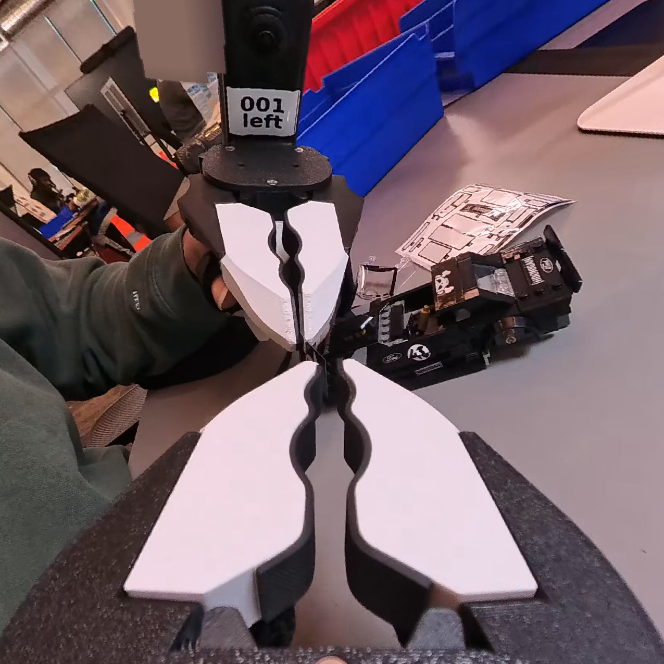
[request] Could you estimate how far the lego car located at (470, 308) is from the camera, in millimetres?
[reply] Roughly 236 millimetres
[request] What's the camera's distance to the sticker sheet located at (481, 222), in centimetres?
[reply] Roughly 34.6 centimetres
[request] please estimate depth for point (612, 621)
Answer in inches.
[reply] Roughly 2.1 inches
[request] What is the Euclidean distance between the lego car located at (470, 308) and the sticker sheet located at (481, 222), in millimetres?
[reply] Roughly 138 millimetres
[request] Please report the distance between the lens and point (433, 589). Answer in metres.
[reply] Roughly 0.059 metres
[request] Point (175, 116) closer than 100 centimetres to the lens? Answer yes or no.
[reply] No
